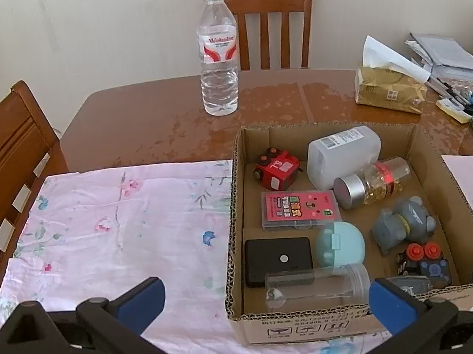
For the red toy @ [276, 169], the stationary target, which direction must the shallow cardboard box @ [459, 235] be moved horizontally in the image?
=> left
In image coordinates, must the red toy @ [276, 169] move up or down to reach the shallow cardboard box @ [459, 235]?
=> down
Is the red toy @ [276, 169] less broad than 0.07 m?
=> yes
